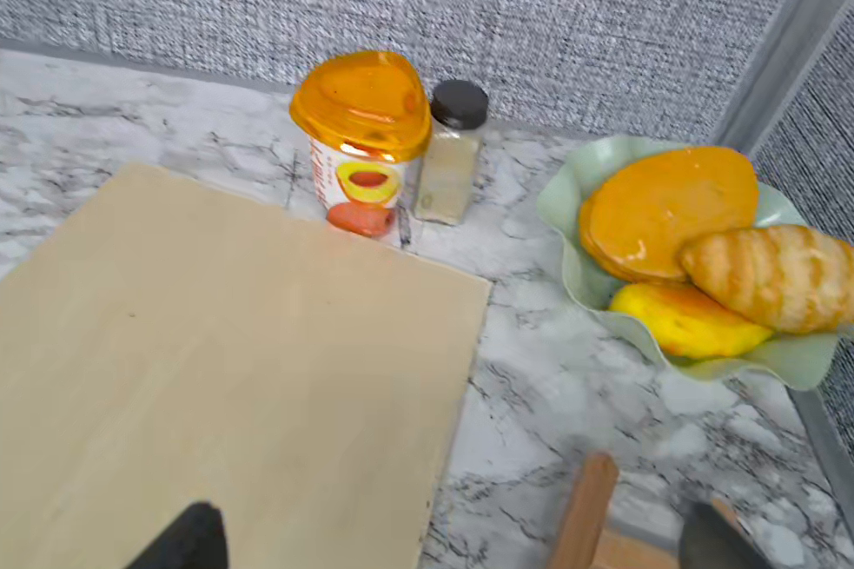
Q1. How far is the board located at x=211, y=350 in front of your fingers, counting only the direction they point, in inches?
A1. About 9.4 inches.

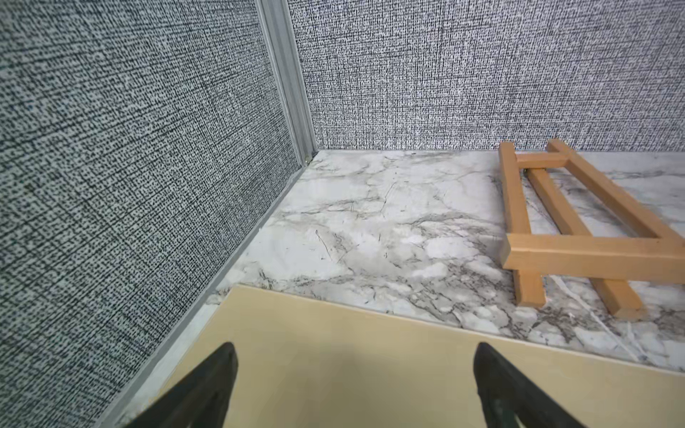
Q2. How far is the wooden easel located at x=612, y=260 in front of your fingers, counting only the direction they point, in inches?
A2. About 4.0 inches.

